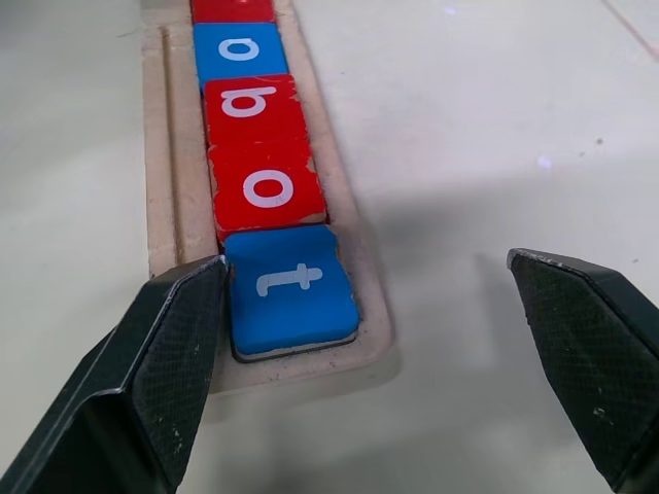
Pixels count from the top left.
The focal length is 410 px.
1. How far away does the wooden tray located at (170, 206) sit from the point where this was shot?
11.8 cm
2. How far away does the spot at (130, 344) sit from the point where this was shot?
6.2 cm
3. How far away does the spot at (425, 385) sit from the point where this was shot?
10.4 cm
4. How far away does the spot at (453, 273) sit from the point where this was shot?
12.1 cm
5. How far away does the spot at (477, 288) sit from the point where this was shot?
12.0 cm
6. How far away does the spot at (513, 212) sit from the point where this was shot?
13.6 cm
